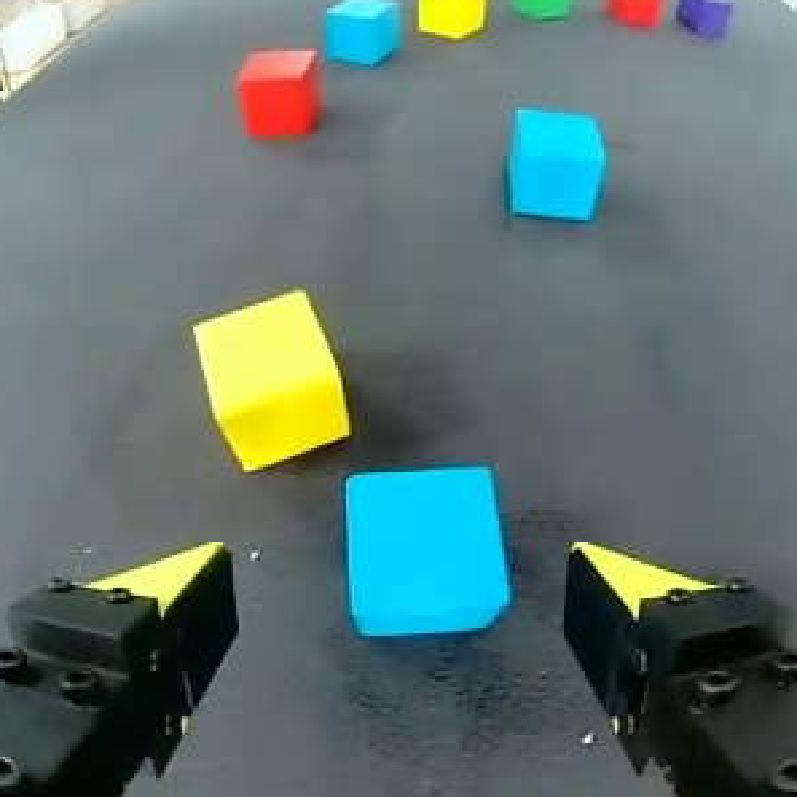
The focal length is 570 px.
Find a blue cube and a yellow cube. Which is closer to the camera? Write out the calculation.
Blue cube: at (430, 572), depth: about 10.2 cm
Yellow cube: at (275, 385), depth: about 12.4 cm
Compare the depths: 10.2 < 12.4
Answer: blue cube
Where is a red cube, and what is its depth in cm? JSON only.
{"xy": [280, 81], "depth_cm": 21.6}
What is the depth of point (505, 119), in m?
0.248
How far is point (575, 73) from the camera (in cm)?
28.3
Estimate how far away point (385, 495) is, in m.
0.112
